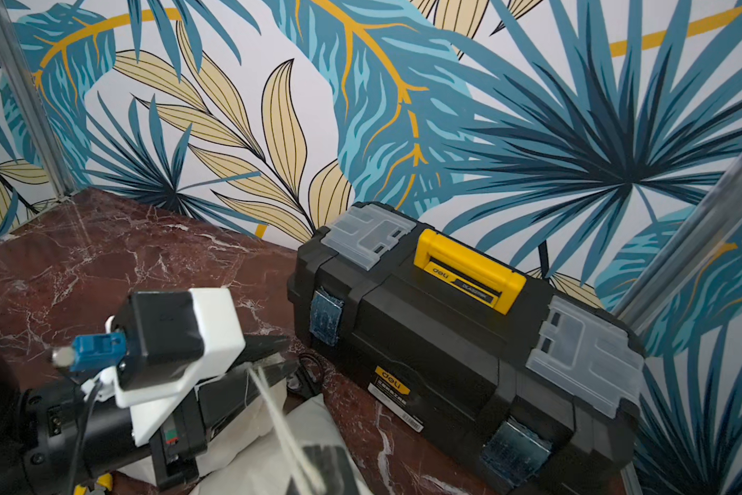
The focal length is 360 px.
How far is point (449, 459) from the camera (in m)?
0.476
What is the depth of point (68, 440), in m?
0.186
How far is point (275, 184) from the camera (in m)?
0.702
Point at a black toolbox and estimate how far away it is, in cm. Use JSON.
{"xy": [506, 368], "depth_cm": 36.8}
